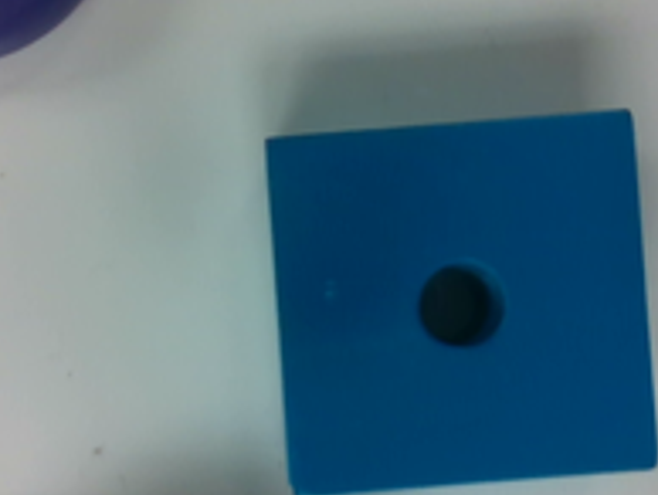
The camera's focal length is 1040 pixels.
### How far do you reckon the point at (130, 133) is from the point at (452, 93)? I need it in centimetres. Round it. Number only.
7

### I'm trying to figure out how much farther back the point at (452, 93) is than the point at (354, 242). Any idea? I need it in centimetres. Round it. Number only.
3

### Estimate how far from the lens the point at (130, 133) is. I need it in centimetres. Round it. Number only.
22

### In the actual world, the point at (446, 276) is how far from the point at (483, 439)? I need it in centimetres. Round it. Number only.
3

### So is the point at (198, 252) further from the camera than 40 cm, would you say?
No.

